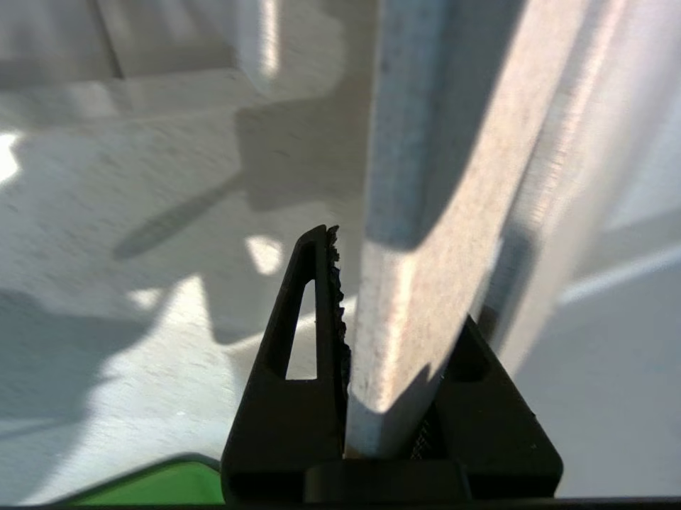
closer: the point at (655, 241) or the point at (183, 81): The point at (183, 81)
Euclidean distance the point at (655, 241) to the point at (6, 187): 48 centimeters
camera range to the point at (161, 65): 17 centimeters
